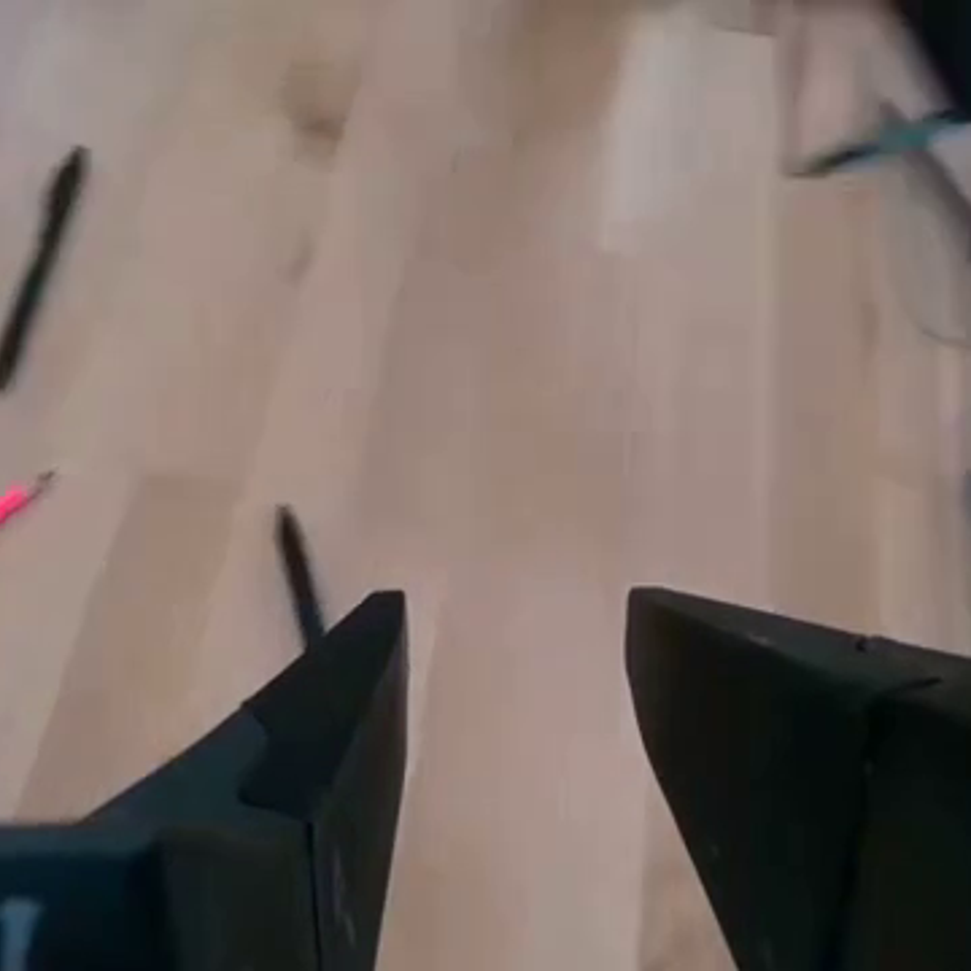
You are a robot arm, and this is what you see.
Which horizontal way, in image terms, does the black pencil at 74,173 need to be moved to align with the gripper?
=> right
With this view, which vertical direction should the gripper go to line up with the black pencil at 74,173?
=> up
